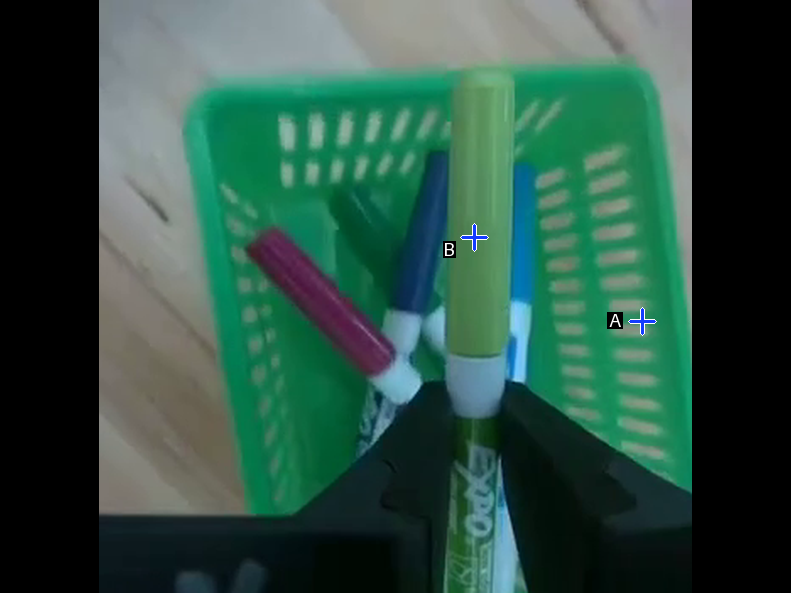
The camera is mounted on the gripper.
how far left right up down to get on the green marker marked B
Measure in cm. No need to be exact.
left by 0cm; up by 3cm

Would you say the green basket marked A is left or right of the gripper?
right

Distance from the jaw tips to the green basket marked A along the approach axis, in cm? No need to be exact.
roughly 5cm

